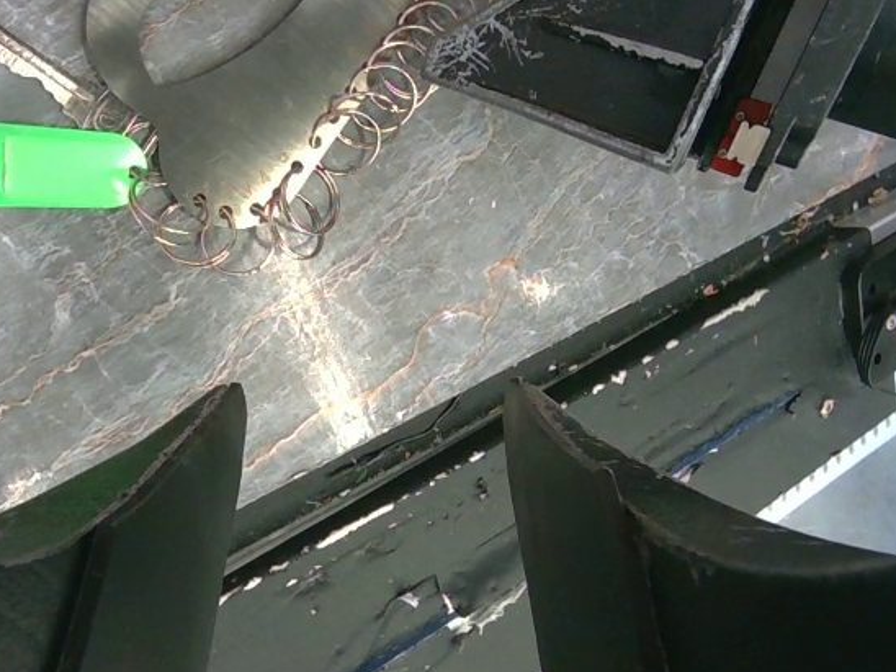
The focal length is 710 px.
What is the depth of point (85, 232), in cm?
20.3
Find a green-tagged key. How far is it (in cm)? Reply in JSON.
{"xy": [22, 165], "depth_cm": 18.3}
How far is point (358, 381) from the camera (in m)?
0.250
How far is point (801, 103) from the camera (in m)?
0.153
